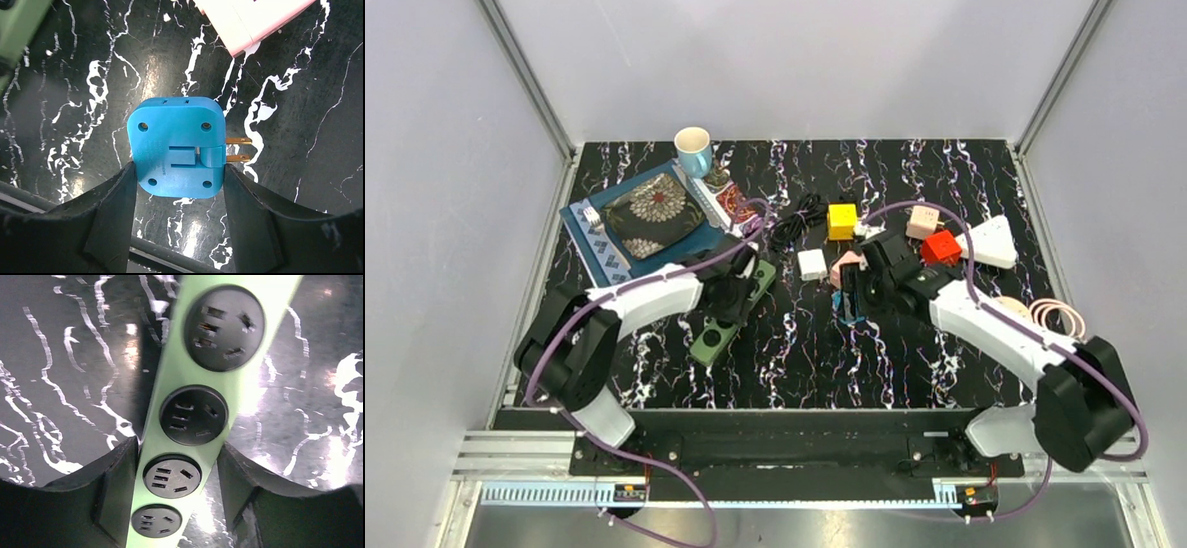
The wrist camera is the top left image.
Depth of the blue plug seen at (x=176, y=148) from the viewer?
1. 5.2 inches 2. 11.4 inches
1. 5.2 inches

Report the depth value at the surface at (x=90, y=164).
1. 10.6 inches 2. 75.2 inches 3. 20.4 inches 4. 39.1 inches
1. 10.6 inches

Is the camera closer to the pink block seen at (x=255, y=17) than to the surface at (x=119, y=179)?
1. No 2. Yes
1. No

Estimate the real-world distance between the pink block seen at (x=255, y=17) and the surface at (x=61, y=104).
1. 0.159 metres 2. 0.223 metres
2. 0.223 metres

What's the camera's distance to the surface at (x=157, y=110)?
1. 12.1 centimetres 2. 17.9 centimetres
1. 12.1 centimetres

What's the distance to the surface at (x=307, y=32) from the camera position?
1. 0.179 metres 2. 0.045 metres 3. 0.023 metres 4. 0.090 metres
1. 0.179 metres

